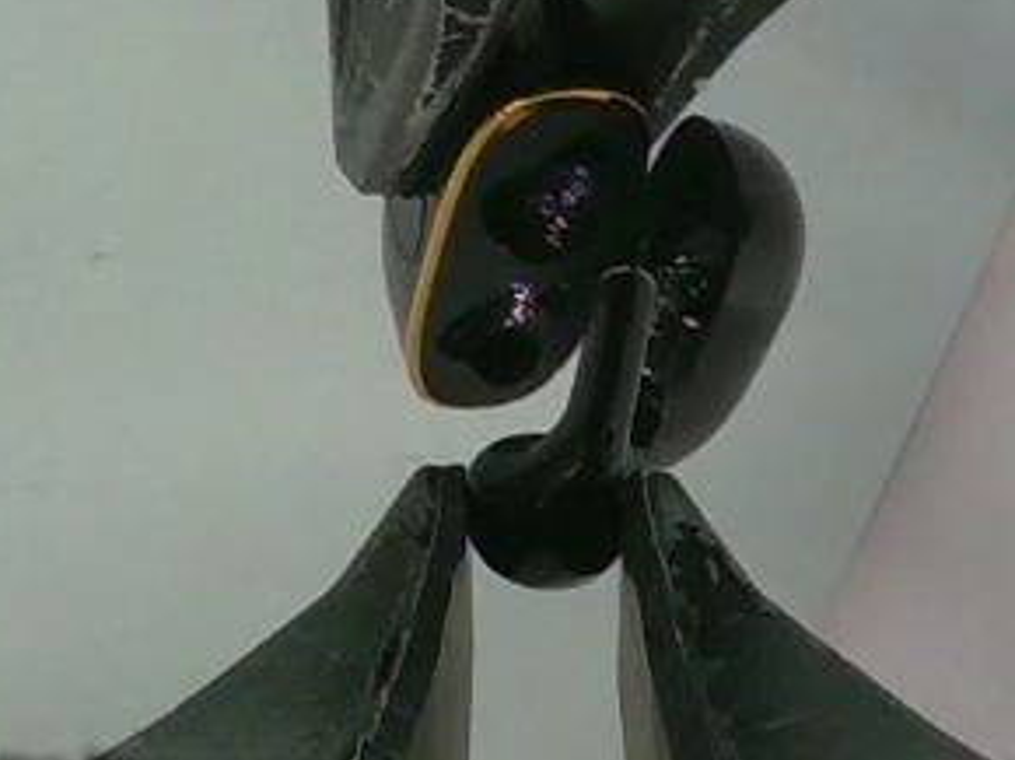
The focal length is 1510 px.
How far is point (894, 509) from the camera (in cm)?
63.3
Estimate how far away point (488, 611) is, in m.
0.522
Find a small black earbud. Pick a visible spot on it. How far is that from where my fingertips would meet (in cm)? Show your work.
Where the fingertips would meet: at (550, 492), depth ~ 14.9 cm
Small black earbud: at (722, 250), depth ~ 16.6 cm
Ahead = object depth - fingertip depth = 16.6 - 14.9 = 1.7 cm
Right of the fingertips ~ 1.9 cm
Down from the fingertips ~ -2.5 cm
Total distance = sqrt(ahead**2 + right**2 + down**2) = sqrt(1.7**2 + 1.9**2 + (-2.5)**2) = 3.6 cm
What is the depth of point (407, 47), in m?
0.155
